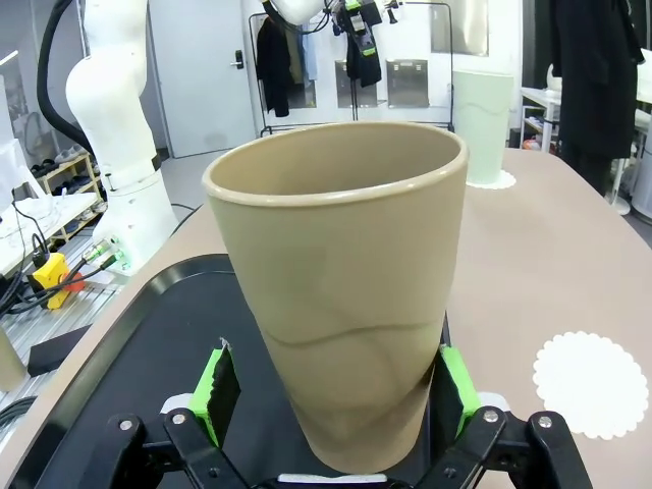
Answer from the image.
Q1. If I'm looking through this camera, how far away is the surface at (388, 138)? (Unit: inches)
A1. The depth is 5.0 in.

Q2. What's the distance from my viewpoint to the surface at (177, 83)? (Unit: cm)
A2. Roughly 355.8 cm from the viewpoint.

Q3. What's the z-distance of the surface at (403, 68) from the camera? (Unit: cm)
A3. I'd estimate 341.9 cm.

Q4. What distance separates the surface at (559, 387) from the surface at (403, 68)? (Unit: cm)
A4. About 382.5 cm, straight-line.

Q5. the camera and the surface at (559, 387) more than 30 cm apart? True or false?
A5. False

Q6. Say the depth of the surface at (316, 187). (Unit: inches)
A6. 5.6 in or so.

